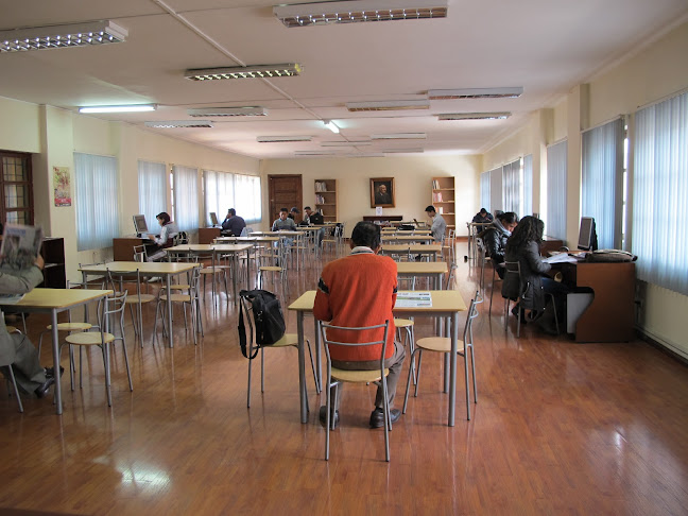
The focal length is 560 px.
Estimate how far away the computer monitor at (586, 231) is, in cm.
625.0
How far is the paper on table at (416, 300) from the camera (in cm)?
359.4
